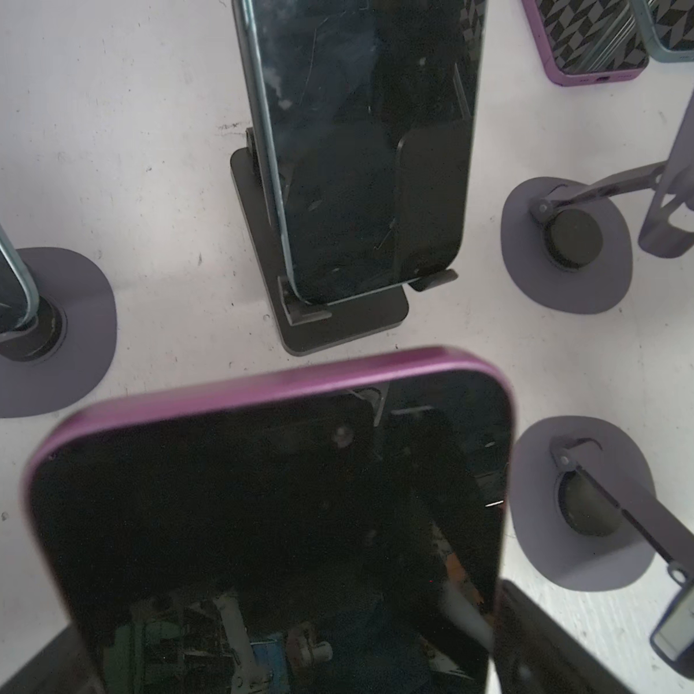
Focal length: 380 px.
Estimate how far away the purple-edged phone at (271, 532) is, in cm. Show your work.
Real size ~ 7.9 cm
Endpoints: (41, 549), (503, 516)
Size in pixels = sqrt((503 - 41)**2 + (549 - 516)**2) = 463 px
Depth = focal length * real size / size in pixels = 380 * 7.9 / 463 = 6.5 cm
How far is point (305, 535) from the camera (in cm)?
6.9
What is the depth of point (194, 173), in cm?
22.3
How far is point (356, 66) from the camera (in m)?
0.119
